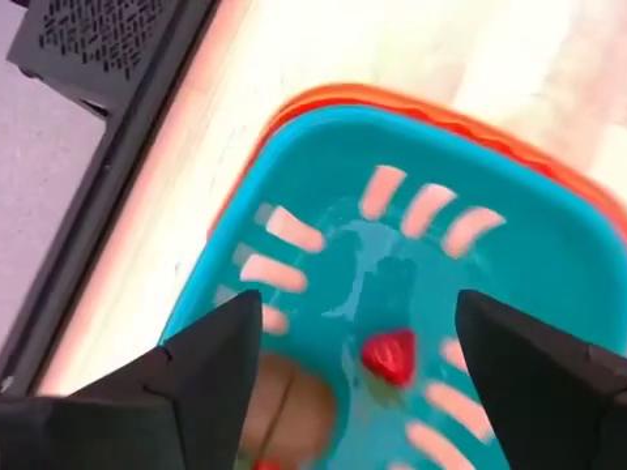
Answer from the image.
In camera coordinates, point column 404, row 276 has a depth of 0.249 metres.
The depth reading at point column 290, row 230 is 0.226 metres.
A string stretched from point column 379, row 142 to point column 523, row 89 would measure 0.135 metres.
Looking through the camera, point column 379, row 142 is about 0.179 metres away.
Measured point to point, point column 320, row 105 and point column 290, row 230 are 0.076 metres apart.
